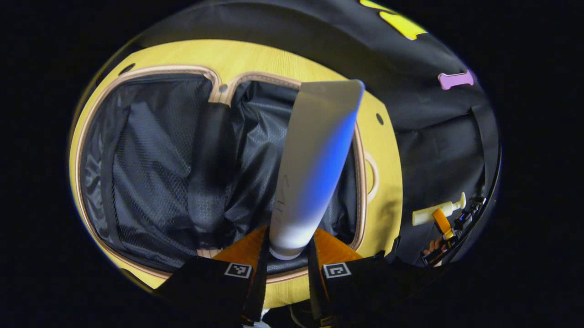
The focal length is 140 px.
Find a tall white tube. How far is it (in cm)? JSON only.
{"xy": [315, 164], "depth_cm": 6.1}
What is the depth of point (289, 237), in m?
0.088
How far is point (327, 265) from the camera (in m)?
0.062
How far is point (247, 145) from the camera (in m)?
0.194
